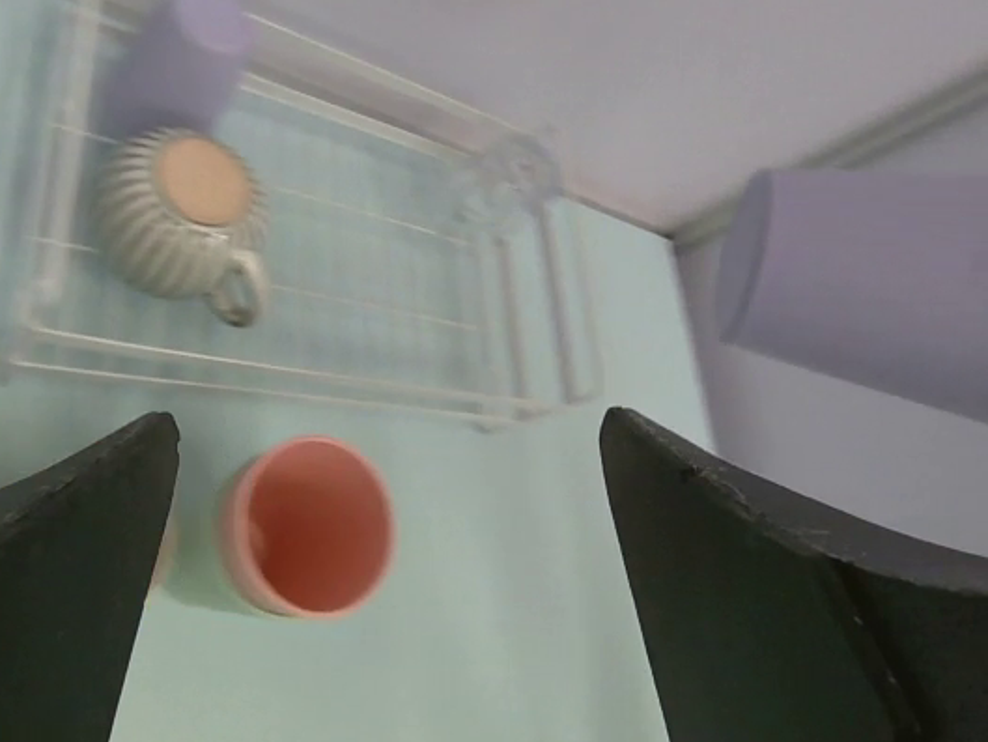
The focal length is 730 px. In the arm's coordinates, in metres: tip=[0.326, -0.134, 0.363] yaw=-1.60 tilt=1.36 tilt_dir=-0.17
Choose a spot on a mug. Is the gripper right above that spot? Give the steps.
Mug: at (180, 204)
Going straight down, the gripper lands at: (57, 593)
Gap right in the image ≈ 0.007 m
Gap up in the image ≈ 0.198 m
Image right, in the arm's axes = (cos(yaw), sin(yaw)) = (cos(-1.60), sin(-1.60)) = (-0.029, -1.000)
Image up, in the arm's axes = (-sin(yaw), cos(yaw)) = (1.000, -0.029)
Move = gap right × image right + gap up × image up = 0.007 × (-0.029, -1.000) + 0.198 × (1.000, -0.029) = (0.198, -0.013) m
Goal = tip + move = (0.326, -0.134) + (0.198, -0.013) = (0.524, -0.147) m
Length of the move = √(0.198² + (-0.013)²) = 0.198 m
Lined up (within 0.02 m)? 0.198 ≥ 0.02, so no
